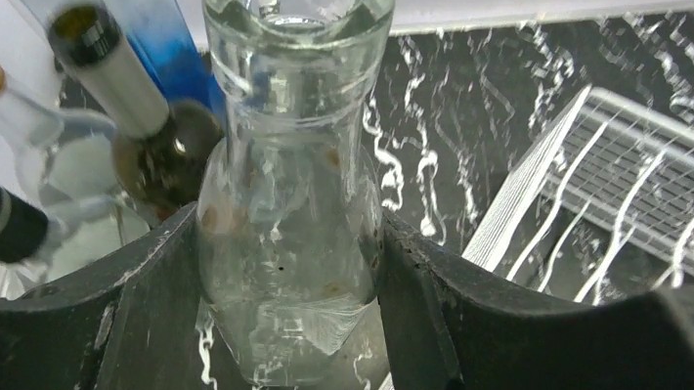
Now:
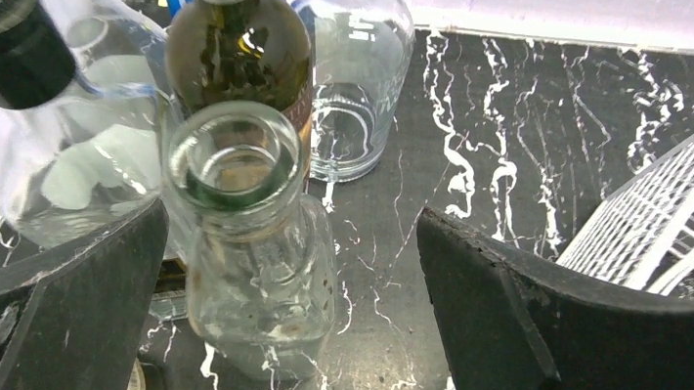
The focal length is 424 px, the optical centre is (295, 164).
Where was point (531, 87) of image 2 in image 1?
[444, 77]
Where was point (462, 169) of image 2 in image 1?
[392, 166]
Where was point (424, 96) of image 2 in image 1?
hidden
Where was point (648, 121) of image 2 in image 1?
[544, 91]
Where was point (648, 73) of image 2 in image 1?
[543, 44]
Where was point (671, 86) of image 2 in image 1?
[562, 54]
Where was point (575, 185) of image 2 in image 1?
[486, 162]
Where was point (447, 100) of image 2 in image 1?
[372, 104]
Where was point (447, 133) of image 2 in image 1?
[375, 135]
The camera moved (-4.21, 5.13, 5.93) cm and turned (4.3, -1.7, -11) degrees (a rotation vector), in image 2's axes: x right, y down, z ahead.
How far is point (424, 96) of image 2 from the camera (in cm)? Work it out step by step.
Same point in image 1: hidden, so can't triangulate
Depth by eye: about 42.8 cm
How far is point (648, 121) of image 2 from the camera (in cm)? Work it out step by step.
Same point in image 1: (544, 91)
Lens distortion: small
Corrected for the turn = (544, 91) rotated by (-4.3, 1.7, 11) degrees = (566, 173)
Parallax in x = 566 - 648 = -82 px
Pixels from centre = 566 - 295 = 271 px
Depth = (focal length * move right - pixels from centre * move ahead) / parallax = (424 * (-4.21) - 271 * 5.93) / (-82) = (-1785.04 - 1607.03) / (-82) = -3392.07 / (-82) = 41.4 cm
